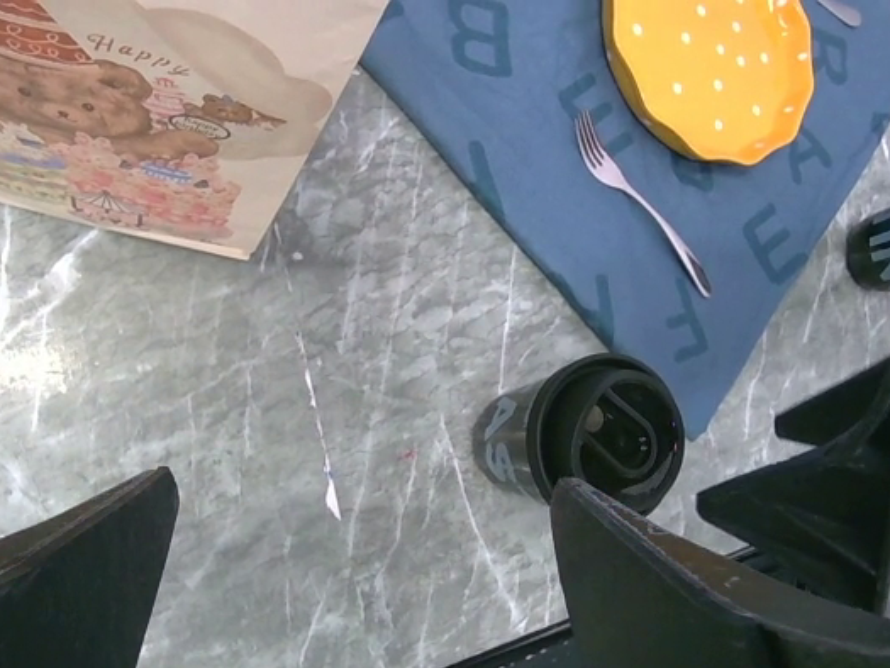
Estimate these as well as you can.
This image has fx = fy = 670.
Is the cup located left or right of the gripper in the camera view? right
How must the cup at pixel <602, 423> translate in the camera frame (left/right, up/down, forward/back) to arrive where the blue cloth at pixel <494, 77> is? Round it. 4cm left / 22cm up / 10cm forward
